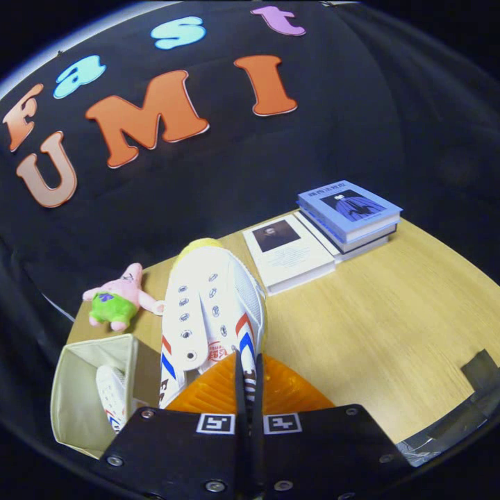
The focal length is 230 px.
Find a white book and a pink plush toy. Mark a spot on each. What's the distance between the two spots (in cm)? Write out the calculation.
White book: pixel (288, 253), depth ≈ 52.8 cm
Pink plush toy: pixel (121, 299), depth ≈ 49.2 cm
Difference in the image plane ≈ 42.7 cm
Depth difference = 52.8 - 49.2 = 3.6 cm
Distance = √(difference in the image plane² + depth difference²) = √(42.7² + 3.6²) = 42.9 cm
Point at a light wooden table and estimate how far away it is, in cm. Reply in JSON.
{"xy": [396, 312], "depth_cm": 33.7}
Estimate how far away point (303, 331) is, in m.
0.380
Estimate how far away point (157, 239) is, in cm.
80.1
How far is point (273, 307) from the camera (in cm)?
45.5
